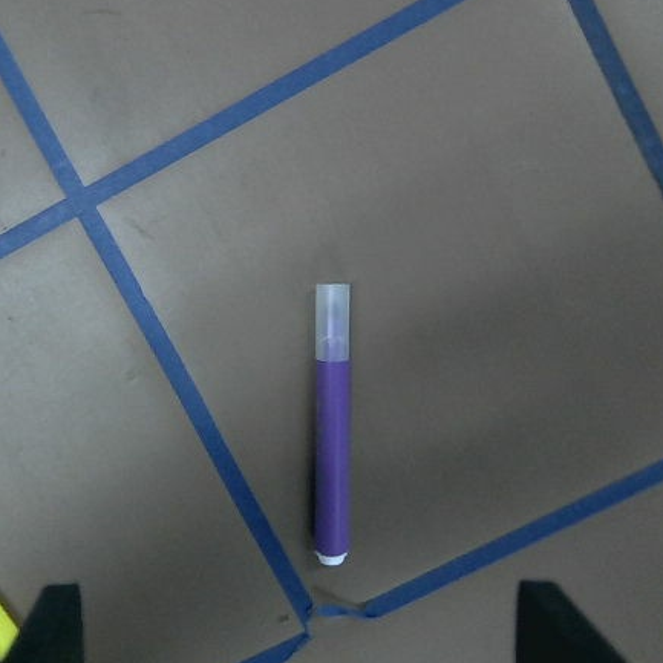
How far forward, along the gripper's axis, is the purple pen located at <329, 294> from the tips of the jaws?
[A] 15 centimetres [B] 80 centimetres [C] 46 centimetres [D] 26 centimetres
A

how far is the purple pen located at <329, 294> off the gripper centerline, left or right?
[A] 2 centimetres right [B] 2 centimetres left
A

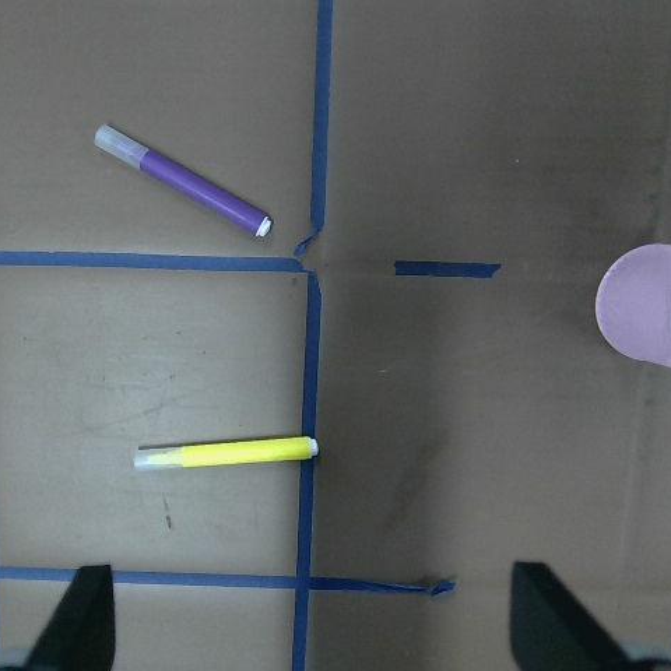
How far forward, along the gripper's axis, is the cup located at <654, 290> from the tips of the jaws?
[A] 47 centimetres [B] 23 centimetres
B

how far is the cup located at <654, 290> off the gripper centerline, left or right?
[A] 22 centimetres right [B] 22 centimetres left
A

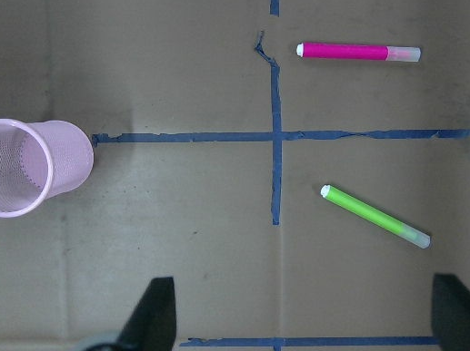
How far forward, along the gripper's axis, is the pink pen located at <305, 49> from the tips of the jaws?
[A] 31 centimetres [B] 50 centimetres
A

